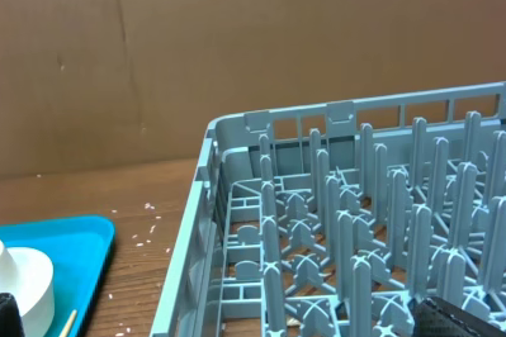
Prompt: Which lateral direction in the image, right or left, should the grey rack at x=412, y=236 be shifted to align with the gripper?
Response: left

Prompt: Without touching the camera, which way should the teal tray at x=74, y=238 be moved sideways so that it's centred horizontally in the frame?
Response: right

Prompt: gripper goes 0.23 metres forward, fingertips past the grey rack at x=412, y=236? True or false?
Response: True.

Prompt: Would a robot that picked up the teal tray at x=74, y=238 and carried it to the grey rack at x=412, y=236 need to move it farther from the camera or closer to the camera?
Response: closer

